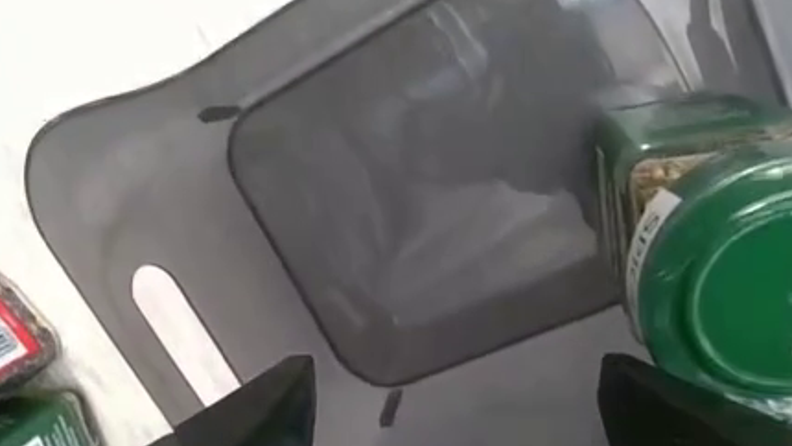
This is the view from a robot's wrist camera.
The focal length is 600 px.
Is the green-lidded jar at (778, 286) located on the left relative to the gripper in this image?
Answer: no
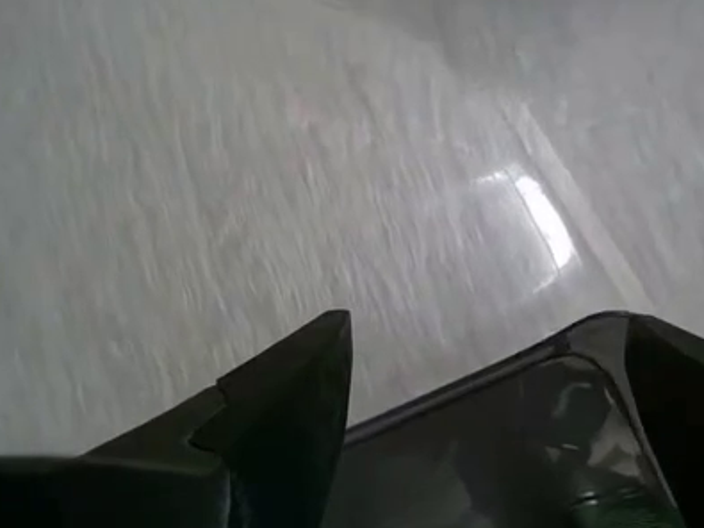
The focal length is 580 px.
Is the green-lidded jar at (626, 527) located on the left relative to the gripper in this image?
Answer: no
